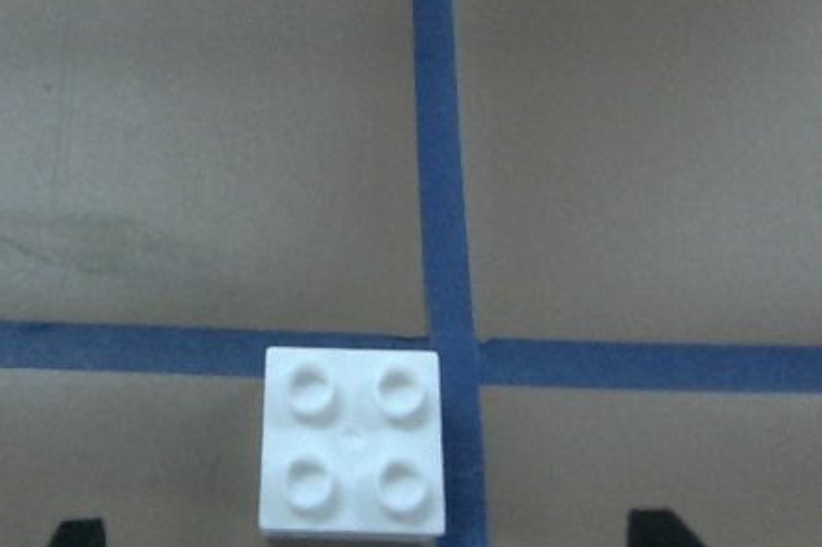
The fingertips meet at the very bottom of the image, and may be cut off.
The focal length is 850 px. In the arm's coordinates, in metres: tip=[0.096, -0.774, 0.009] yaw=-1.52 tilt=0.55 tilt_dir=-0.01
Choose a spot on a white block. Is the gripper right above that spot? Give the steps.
White block: at (351, 417)
Where the gripper would land: (363, 542)
Error right in the picture ≈ -0.003 m
Error up in the picture ≈ 0.018 m
Picture right, in the arm's axes = (cos(yaw), sin(yaw)) = (cos(-1.52), sin(-1.52)) = (0.051, -0.999)
Picture up, in the arm's axes = (-sin(yaw), cos(yaw)) = (0.999, 0.051)
Move = error right * picture right + error up * picture up = -0.003 * (0.051, -0.999) + 0.018 * (0.999, 0.051) = (0.018, 0.004) m
Goal = tip + move = (0.096, -0.774) + (0.018, 0.004) = (0.114, -0.770) m
Distance to move = sqrt(0.018^2 + 0.004^2) = 0.018 m
Lined up (within 0.02 m)? 0.018 < 0.02, so yes
